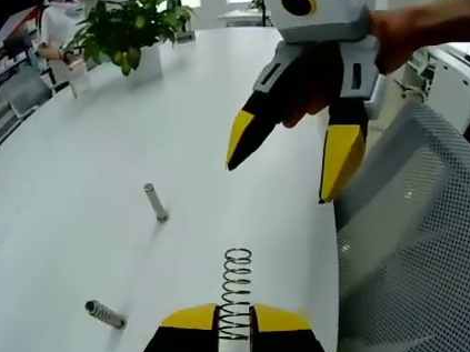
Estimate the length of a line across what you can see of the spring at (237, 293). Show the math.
Real span: about 2.7 cm
Edge pixels: (222, 293), (249, 294)
Apparent span = sqrt((249 - 222)^2 + (294 - 293)^2) = 27 px
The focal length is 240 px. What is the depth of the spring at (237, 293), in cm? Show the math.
Depth = focal length * real span / apparent span = 240 * 2.7 / 27 = 24.0 cm
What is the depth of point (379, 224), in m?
0.251
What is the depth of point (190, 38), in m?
1.113
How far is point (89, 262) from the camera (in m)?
0.250
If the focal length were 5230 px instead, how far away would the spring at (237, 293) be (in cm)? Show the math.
Depth = focal length * real span / apparent span = 5230 * 2.7 / 27 = 523.0 cm
